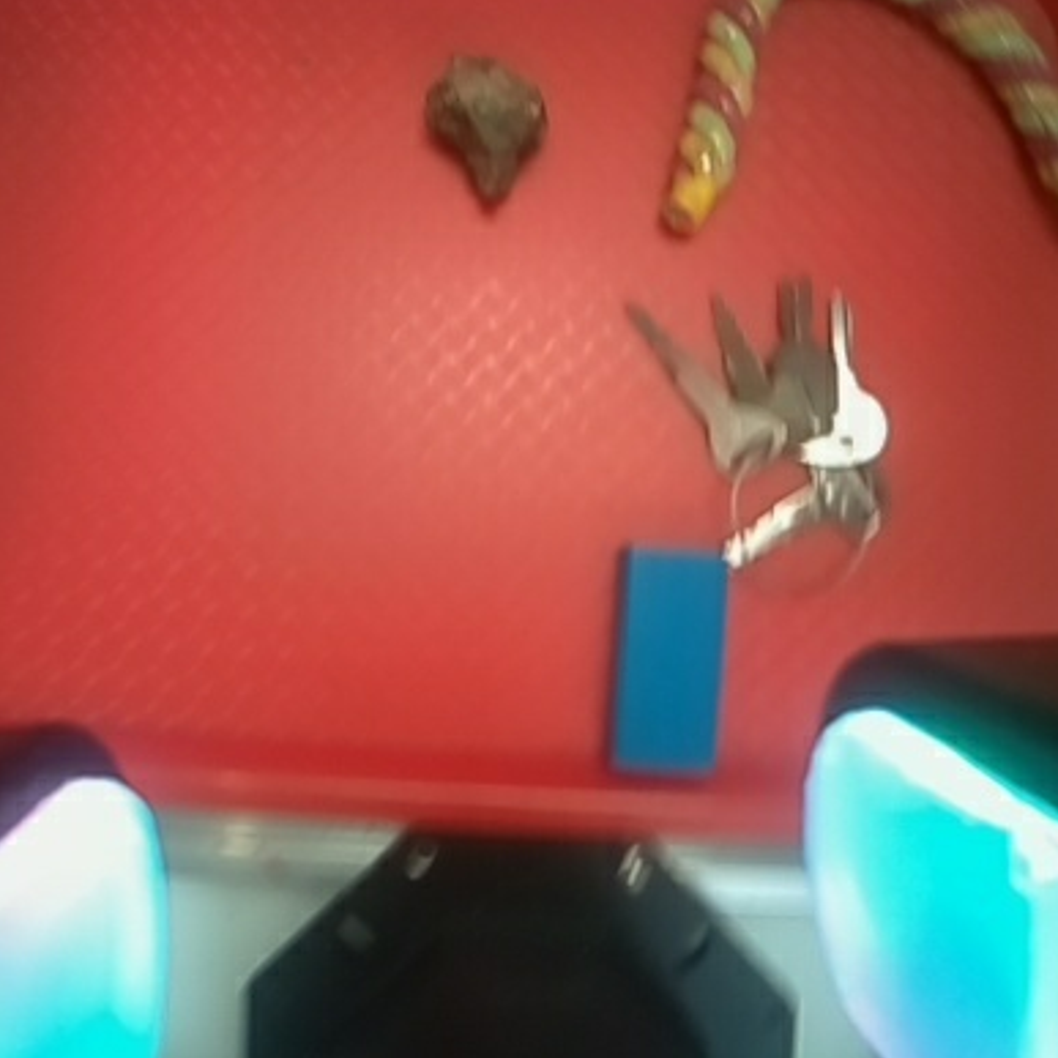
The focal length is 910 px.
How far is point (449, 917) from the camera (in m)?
0.25
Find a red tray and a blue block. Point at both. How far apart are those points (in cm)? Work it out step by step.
Red tray: at (233, 452), depth ≈ 27.1 cm
Blue block: at (671, 589), depth ≈ 25.5 cm
Difference in the image plane ≈ 13.4 cm
Depth difference = 27.1 - 25.5 = 1.6 cm
Straight-line distance = √(difference in the image plane² + depth difference²) = √(13.4² + 1.6²) = 13.5 cm
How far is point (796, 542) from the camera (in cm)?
26.8
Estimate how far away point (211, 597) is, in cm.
26.7
